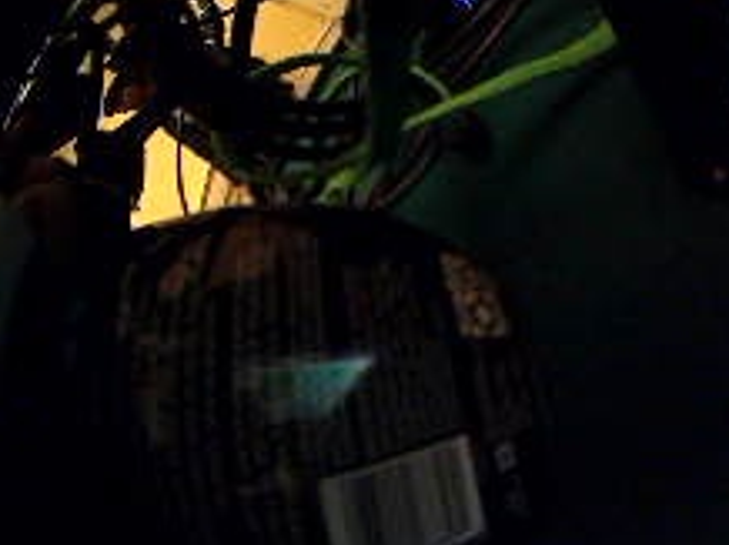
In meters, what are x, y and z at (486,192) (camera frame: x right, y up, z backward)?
(0.059, 0.040, -0.121)

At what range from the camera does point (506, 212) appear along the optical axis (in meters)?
0.108

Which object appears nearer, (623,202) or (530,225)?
(623,202)

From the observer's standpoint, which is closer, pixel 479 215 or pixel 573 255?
pixel 573 255

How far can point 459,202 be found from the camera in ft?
0.450

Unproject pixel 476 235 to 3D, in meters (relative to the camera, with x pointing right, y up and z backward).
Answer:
(0.053, 0.018, -0.123)

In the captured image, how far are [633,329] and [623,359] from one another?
0.010 metres

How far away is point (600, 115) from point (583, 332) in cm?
8.5

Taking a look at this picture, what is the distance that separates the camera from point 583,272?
7.3 cm

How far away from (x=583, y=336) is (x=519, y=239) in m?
0.048

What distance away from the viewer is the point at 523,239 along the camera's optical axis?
0.324ft

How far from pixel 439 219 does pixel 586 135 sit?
9.1 centimetres

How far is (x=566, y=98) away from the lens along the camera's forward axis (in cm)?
7.9

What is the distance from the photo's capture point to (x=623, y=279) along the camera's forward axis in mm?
60

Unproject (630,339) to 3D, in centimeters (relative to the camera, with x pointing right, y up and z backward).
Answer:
(8.0, -2.2, -5.5)

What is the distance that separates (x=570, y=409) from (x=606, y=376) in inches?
0.71

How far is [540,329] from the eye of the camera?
86 millimetres

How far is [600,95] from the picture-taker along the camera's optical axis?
0.064 meters

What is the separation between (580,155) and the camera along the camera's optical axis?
0.076 m

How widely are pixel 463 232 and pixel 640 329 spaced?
94 millimetres

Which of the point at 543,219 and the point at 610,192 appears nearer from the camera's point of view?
the point at 610,192
